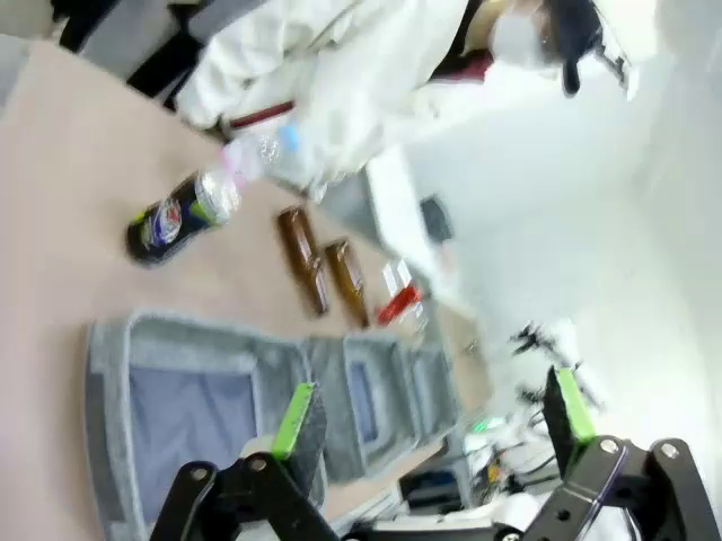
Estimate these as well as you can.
How far is the point at 540,242 from where the picture was taken? [centimeters] Use a full sentence. Answer: The point at 540,242 sits 331.6 centimetres from the camera.
What is the distance between the camera and the point at 217,370? [centimeters] Use a full sentence. Answer: From the viewpoint of this photo, the point at 217,370 is 46.4 centimetres away.
camera to the point at 113,524 distance pls
[centimeters] Use a full sentence. Answer: The point at 113,524 is at a depth of 24.7 centimetres.
I'm trying to figure out if the point at 605,242 or the point at 420,52 is closer to the camera. Which? Use a full sentence. Answer: In the depth comparison of the point at 605,242 and the point at 420,52, the closer one is the point at 420,52.
